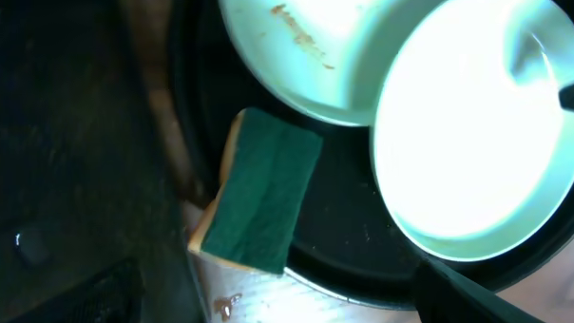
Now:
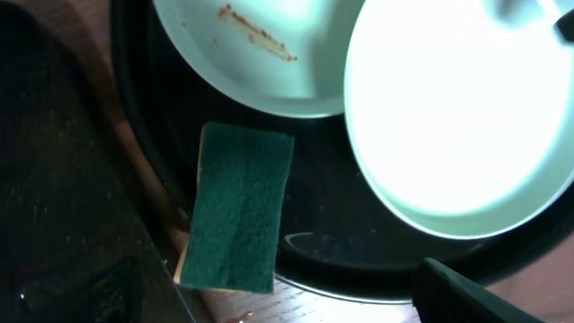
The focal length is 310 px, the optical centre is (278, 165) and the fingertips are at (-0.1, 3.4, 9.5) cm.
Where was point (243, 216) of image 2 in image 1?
[264, 201]
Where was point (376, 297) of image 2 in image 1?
[361, 298]
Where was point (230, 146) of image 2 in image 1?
[265, 133]
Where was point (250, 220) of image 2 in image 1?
[270, 206]
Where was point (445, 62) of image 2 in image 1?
[462, 101]
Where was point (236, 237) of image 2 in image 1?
[254, 219]
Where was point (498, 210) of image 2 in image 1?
[483, 239]
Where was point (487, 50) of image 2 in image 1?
[496, 99]
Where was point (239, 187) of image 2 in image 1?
[265, 173]
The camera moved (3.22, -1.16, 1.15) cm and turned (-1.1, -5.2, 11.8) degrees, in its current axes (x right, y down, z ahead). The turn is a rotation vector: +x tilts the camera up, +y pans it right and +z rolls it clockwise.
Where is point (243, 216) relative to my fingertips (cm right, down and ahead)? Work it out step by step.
In image 1: (264, 201)
Lens distortion: small
With the camera's turn undone = (264, 201) rotated by (1.1, 5.2, -11.8) degrees = (299, 194)
Disparity in x = 299 − 243 = 56 px
Pixels from centre = 299 − 278 = 21 px
Depth = (focal length × move right − pixels from centre × move ahead) / disparity = (310 × 3.22 − 21 × 1.15) / 56 = (998.2 − 24.15) / 56 = 974.05 / 56 = 17.4 cm
Right of the camera = (x − centre x) × depth / focal length = (243 − 278) × 17.4 / 310 = -2.0 cm
Down from the camera = (y − centre y) × depth / focal length = (216 − 165) × 17.4 / 310 = 2.9 cm
From the fingertips = (right, down, depth) − fingertips = (-2.0, 2.9, 17.4) − (-0.1, 3.4, 9.5) = (-1.9, -0.5, 7.9) cm
Is that point where the fingertips would close? no
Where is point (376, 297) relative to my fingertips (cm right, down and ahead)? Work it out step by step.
In image 1: (361, 298)
Lens distortion: small
With the camera's turn undone = (361, 298) rotated by (1.1, 5.2, -11.8) degrees = (417, 272)
Disparity in x = 417 − 376 = 41 px
Pixels from centre = 417 − 278 = 139 px
Depth = (focal length × move right − pixels from centre × move ahead) / disparity = (310 × 3.22 − 139 × 1.15) / 41 = (998.2 − 159.85) / 41 = 838.35 / 41 = 20.4 cm
Right of the camera = (x − centre x) × depth / focal length = (376 − 278) × 20.4 / 310 = 6.4 cm
Down from the camera = (y − centre y) × depth / focal length = (297 − 165) × 20.4 / 310 = 8.7 cm
From the fingertips = (right, down, depth) − fingertips = (6.4, 8.7, 20.4) − (-0.1, 3.4, 9.5) = (6.5, 5.3, 10.9) cm
Is that point where the fingertips would close? no
